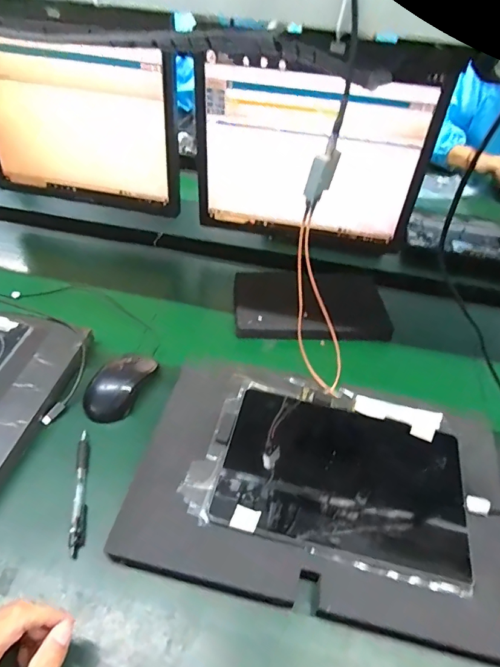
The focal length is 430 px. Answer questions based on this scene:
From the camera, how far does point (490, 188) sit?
120.2 centimetres

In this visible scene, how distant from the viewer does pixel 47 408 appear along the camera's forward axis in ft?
1.731

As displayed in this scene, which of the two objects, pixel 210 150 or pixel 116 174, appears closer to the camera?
pixel 210 150

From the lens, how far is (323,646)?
0.381 m

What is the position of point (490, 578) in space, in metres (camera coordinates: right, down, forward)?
(0.223, 0.228, 0.402)

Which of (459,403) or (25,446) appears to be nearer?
(25,446)

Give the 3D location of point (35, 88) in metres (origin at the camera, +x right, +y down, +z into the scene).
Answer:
(-0.380, -0.434, 0.769)

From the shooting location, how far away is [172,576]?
40.4 cm

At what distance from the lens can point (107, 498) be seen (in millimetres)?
468

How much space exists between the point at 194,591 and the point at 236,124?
643mm

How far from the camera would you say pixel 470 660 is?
1.237 ft

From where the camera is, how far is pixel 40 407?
0.520m

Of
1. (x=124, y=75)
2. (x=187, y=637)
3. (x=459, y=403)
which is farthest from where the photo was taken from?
(x=124, y=75)

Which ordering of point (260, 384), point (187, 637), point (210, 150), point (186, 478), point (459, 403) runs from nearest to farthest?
point (187, 637) < point (186, 478) < point (260, 384) < point (459, 403) < point (210, 150)

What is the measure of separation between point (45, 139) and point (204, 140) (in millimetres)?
359

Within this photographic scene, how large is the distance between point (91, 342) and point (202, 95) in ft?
1.319

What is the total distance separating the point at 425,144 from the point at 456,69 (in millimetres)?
98

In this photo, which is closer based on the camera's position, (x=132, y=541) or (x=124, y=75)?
(x=132, y=541)

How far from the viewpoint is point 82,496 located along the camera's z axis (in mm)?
461

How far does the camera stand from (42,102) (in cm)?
79.2

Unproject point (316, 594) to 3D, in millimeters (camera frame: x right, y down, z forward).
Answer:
(61, 242, 401)

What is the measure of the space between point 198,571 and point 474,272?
0.736m

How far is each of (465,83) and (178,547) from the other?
1286 millimetres
